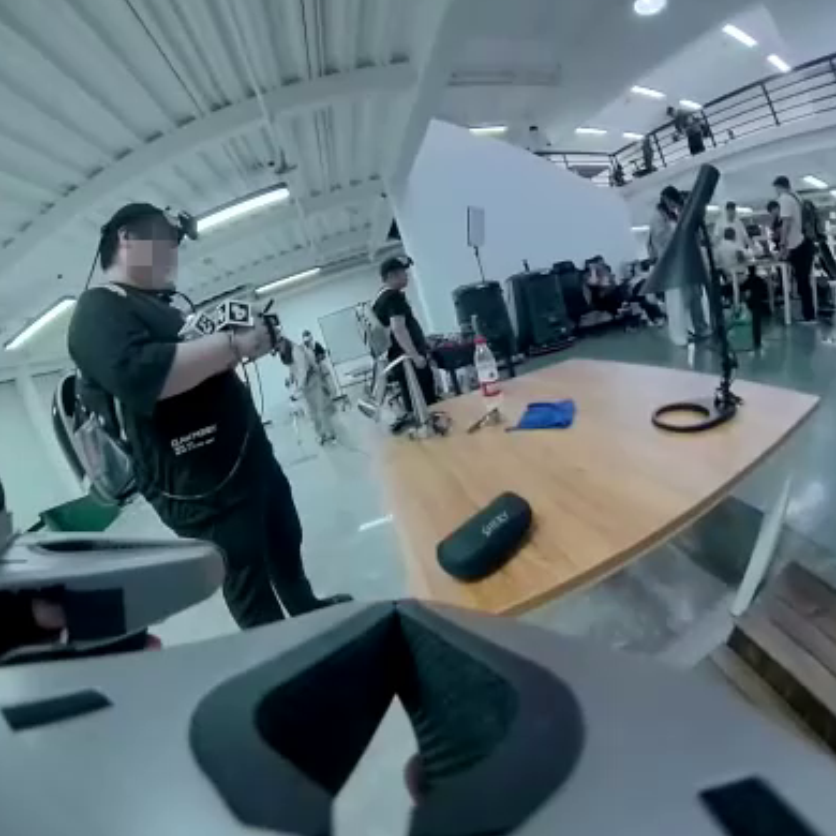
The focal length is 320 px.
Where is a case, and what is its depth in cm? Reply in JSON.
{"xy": [485, 534], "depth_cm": 40.7}
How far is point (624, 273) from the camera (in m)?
4.090
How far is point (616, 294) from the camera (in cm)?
385.7
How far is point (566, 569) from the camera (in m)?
0.372
